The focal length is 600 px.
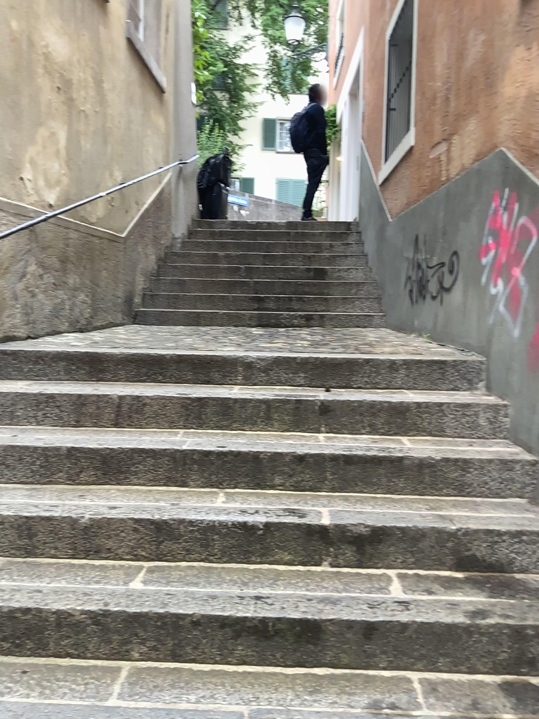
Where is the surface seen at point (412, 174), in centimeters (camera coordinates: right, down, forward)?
(99, -122, 409)

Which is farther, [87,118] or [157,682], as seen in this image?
[87,118]

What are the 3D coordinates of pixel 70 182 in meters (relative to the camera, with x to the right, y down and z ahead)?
(-1.33, -1.13, 4.00)

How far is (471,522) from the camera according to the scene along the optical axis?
2029mm

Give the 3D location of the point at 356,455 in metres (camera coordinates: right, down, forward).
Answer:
(0.35, 0.41, 2.35)

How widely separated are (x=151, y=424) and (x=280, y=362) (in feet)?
2.37

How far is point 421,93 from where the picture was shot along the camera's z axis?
3709 mm

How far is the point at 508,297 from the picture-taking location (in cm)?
275

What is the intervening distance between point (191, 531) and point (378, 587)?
65 centimetres

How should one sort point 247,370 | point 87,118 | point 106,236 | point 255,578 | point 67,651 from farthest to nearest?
point 106,236 → point 87,118 → point 247,370 → point 255,578 → point 67,651

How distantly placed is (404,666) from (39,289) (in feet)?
9.33

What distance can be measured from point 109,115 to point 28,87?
1.43 m

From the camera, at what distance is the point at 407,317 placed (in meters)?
4.27

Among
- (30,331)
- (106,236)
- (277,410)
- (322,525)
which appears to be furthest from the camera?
(106,236)

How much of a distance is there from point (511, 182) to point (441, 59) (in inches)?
46.4

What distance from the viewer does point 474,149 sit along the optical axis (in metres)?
3.27

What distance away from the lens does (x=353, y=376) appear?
2842 millimetres

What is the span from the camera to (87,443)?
2350 millimetres

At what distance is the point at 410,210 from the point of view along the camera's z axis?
13.5 ft

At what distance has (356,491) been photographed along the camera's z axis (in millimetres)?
2236

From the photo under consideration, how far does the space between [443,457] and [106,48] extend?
4.08 metres

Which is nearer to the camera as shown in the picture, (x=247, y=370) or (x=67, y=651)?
(x=67, y=651)

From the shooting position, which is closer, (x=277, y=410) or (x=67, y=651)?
(x=67, y=651)
